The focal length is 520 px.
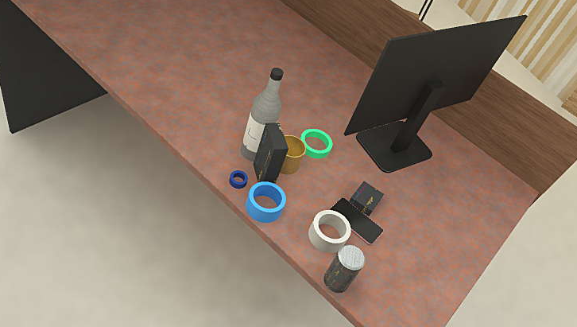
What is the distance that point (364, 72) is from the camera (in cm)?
186.6

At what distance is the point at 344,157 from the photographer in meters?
1.56

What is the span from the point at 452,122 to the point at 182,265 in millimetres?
1187

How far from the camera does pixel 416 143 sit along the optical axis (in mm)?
1669

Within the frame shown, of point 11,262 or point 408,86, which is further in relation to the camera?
point 11,262

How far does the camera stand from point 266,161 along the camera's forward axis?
1337 millimetres

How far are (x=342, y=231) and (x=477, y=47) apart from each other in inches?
24.85

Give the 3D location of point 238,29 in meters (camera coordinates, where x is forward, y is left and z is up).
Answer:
(1.843, 0.180, 0.477)

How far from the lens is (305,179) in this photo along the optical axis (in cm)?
146.6

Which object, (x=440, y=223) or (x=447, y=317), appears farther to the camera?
(x=440, y=223)

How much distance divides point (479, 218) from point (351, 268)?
0.57 m

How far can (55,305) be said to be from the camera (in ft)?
6.18

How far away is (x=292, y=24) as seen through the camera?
1.95 m

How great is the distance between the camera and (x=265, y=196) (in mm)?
1392

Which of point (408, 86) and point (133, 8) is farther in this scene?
point (133, 8)

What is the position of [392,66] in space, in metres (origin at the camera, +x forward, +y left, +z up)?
(1.264, -0.255, 0.238)

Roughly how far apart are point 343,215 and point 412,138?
371 millimetres
